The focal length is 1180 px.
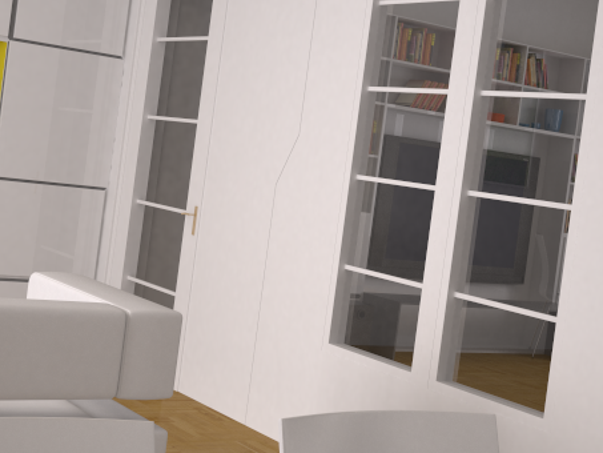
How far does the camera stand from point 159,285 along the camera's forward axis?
24.9ft

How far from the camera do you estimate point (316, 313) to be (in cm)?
548

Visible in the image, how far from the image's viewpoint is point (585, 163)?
13.7ft

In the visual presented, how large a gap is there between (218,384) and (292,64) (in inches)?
66.7

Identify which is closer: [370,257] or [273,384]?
[370,257]

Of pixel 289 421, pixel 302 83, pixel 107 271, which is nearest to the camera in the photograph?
pixel 289 421

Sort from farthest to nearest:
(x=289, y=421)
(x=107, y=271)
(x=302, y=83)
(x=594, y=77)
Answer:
(x=107, y=271), (x=302, y=83), (x=594, y=77), (x=289, y=421)

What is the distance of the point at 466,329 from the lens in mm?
4691

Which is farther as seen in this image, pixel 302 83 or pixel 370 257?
pixel 302 83

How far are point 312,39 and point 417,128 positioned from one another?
919mm

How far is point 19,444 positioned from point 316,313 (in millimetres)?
3805

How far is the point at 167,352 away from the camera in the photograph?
3.50 metres

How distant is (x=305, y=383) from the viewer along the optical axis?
18.1 feet

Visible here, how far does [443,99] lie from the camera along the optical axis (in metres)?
4.90

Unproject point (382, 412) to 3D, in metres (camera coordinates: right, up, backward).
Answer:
(0.14, -0.33, -2.08)

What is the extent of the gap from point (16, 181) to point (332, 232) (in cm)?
255

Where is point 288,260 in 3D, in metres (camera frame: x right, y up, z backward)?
(-0.06, -0.16, -5.70)

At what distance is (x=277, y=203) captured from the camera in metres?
5.82

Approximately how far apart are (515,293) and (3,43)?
12.8 ft

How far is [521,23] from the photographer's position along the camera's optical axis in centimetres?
456

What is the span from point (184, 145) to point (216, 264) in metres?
1.50

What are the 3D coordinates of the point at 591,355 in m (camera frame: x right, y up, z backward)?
(1.01, -0.44, -4.09)

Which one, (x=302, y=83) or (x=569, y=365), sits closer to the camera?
(x=569, y=365)
